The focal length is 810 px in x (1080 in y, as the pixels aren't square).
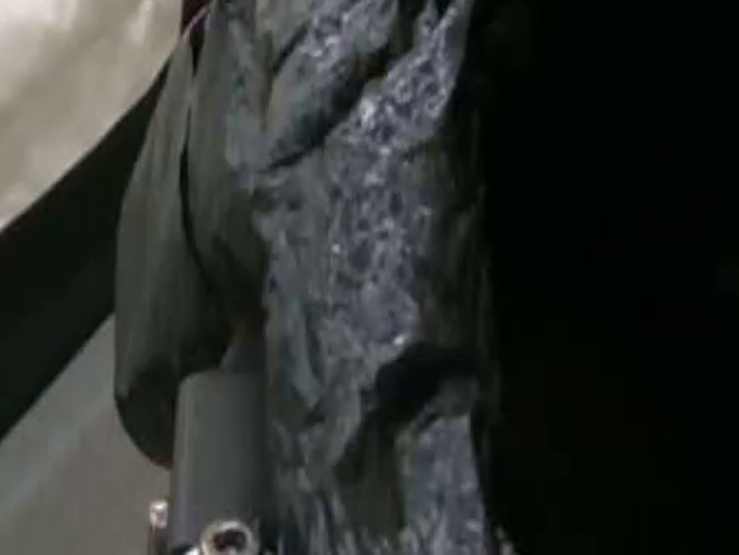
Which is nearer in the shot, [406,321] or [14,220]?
[406,321]

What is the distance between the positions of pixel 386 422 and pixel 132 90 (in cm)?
34.5

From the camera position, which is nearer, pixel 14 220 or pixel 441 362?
pixel 441 362

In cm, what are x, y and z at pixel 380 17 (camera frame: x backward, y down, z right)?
(-10.2, -2.4, 0.1)

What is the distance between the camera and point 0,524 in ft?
1.25

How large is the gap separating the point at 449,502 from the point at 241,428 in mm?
34

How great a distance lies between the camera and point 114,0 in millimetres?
373

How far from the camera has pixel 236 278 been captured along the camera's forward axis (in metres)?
0.11

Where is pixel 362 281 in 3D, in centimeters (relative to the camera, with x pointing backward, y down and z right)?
(-9.5, 0.0, -0.1)

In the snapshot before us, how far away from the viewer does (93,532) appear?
1.428 feet

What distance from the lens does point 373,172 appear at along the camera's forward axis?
98 millimetres

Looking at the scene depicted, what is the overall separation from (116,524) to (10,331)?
11.9cm

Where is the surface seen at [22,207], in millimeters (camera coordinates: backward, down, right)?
(-349, -25, -157)

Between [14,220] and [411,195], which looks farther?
[14,220]

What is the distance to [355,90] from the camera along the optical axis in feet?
0.33

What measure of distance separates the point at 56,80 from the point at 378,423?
301mm

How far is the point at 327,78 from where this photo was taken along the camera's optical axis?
0.329 feet

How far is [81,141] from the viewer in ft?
1.23

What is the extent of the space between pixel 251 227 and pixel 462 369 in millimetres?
30

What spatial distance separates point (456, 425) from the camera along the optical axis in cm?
9.4

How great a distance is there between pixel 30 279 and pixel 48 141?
6.3cm
